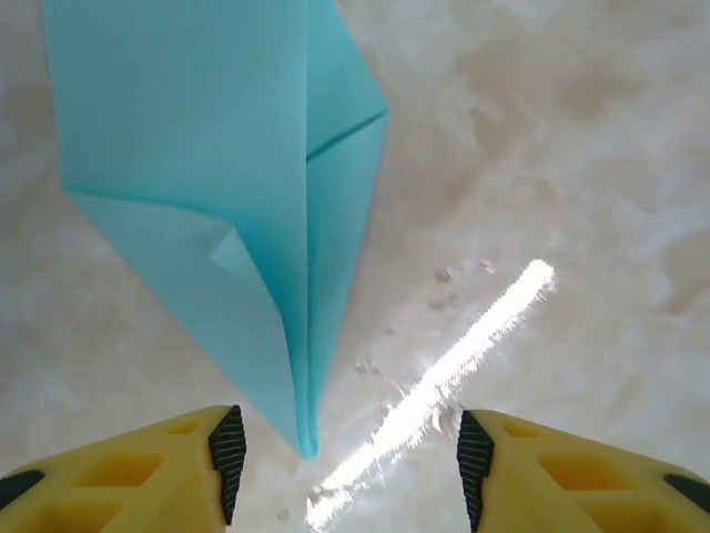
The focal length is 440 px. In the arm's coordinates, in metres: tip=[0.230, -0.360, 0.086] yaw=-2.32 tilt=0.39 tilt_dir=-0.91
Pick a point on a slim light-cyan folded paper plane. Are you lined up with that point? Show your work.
Slim light-cyan folded paper plane: at (223, 167)
Going straight down, the gripper lands at: (337, 347)
Gap right in the image ≈ -0.039 m
Gap up in the image ≈ 0.064 m
Image right, in the arm's axes = (cos(yaw), sin(yaw)) = (cos(-2.32), sin(-2.32)) = (-0.681, -0.732)
Image up, in the arm's axes = (-sin(yaw), cos(yaw)) = (0.732, -0.681)
Move = gap right × image right + gap up × image up = -0.039 × (-0.681, -0.732) + 0.064 × (0.732, -0.681) = (0.073, -0.015) m
New position = tip + move = (0.230, -0.360) + (0.073, -0.015) = (0.303, -0.375) m
Distance to move = √(0.073² + (-0.015)²) = 0.075 m
Lined up (within 0.02 m)? 0.075 ≥ 0.02, so no
